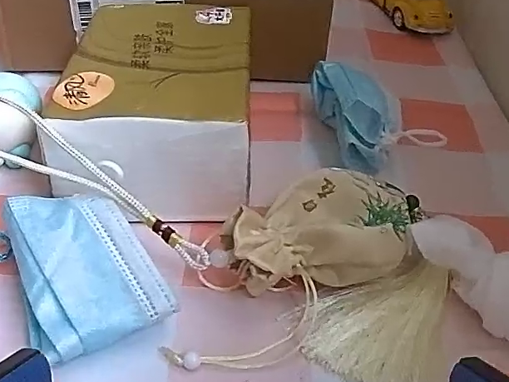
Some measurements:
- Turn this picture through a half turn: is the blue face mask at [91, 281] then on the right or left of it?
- Right
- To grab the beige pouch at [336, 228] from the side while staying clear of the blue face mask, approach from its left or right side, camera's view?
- Right
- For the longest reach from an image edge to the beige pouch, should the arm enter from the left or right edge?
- Left
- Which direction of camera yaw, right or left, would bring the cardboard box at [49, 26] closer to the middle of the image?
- Left
